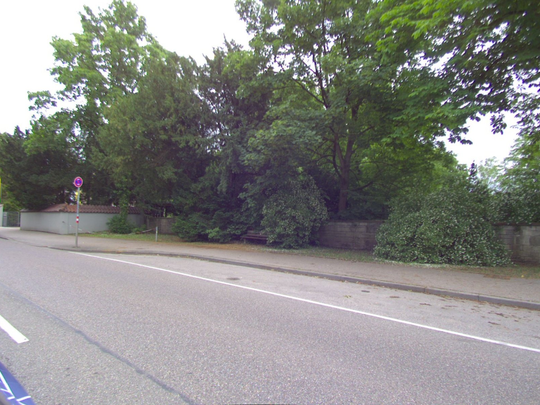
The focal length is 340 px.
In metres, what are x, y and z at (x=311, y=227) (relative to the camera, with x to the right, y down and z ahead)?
(1.78, 1.06, 14.53)

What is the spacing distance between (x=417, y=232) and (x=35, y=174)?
81.8 ft

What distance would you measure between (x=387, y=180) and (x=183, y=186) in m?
10.8

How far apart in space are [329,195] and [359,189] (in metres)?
1.55

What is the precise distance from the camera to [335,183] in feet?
55.1

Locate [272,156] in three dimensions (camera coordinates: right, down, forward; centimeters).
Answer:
(8, -171, 1286)

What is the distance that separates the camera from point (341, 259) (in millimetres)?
11756

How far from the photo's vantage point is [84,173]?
25567mm

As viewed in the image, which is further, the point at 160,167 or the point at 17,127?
the point at 17,127

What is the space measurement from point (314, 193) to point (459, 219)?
6.21 metres

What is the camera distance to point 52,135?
23.2m

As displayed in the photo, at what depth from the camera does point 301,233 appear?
650 inches

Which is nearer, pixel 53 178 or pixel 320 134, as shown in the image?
pixel 320 134

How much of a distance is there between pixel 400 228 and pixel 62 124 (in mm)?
20964

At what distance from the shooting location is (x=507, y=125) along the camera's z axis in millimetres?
11387

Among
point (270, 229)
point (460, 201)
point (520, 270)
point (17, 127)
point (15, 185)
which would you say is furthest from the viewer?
point (15, 185)

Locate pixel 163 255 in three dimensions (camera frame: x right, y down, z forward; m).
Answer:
(-4.01, 1.97, 12.64)

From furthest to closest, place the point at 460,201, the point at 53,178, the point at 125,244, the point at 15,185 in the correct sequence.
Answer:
the point at 15,185, the point at 53,178, the point at 125,244, the point at 460,201

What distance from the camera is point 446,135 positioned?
11.8m

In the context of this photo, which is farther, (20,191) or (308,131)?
(20,191)

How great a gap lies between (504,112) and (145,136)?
1501 centimetres

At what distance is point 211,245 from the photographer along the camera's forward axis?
1653 centimetres

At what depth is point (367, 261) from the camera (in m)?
11.3
